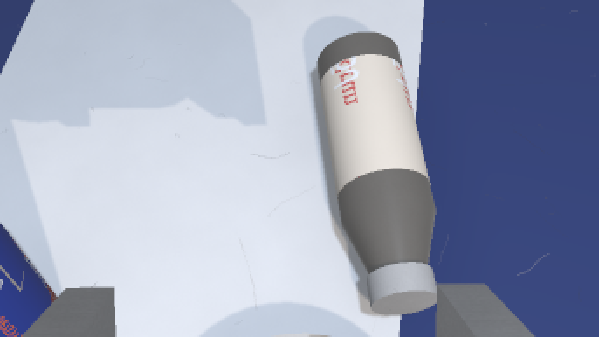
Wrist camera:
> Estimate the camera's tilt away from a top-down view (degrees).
31
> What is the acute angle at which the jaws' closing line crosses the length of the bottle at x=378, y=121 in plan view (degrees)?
85
